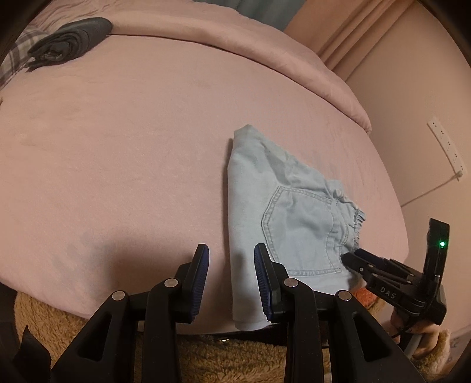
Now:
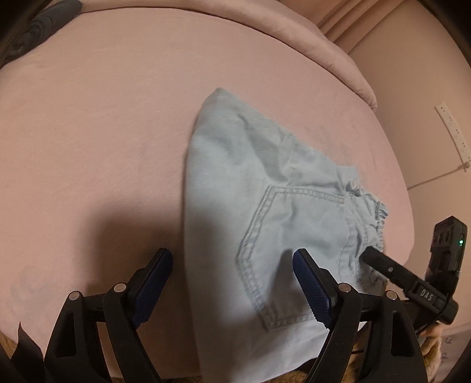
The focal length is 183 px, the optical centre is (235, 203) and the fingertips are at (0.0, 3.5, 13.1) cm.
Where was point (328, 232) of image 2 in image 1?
[317, 218]
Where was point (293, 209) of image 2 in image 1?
[293, 200]
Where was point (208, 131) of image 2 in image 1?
[242, 151]
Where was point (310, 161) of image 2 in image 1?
[306, 173]
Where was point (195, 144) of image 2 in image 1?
[235, 158]
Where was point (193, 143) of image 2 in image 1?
[233, 158]
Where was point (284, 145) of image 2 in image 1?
[288, 162]
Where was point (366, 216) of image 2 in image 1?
[346, 218]
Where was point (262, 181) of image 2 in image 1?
[275, 183]
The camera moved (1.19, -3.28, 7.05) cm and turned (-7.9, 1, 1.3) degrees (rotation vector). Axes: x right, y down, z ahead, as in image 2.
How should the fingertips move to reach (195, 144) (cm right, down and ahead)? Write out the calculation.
In image 1: (235, 158)
Lens distortion: too large to triangulate
Depth by eye: about 11.9 cm
Right of the camera: about -2.8 cm
Down from the camera: about -4.0 cm
Offset = (right, down, depth) - fingertips = (-2.8, -4.0, 11.9) - (0.0, 3.5, 13.1) = (-2.8, -7.5, -1.2) cm
Between the fingers? no
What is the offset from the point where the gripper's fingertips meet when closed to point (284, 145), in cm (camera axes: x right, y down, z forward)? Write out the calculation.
In image 1: (288, 162)
Lens distortion: too large to triangulate
Depth by eye: about 14.7 cm
Right of the camera: about 4.2 cm
Down from the camera: about -5.0 cm
Offset = (right, down, depth) - fingertips = (4.2, -5.0, 14.7) - (0.0, 3.5, 13.1) = (4.2, -8.5, 1.6) cm
Between the fingers? no
